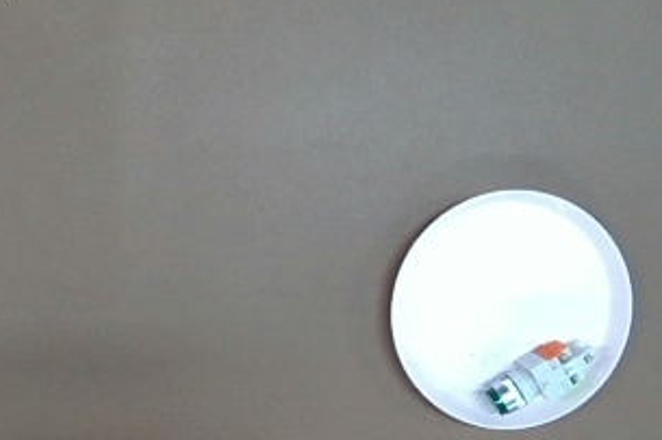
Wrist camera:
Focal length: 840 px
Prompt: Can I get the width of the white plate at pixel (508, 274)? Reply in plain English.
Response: 18.4 centimeters or so.

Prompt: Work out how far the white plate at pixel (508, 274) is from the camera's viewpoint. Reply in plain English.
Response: Its depth is about 64.7 centimeters.

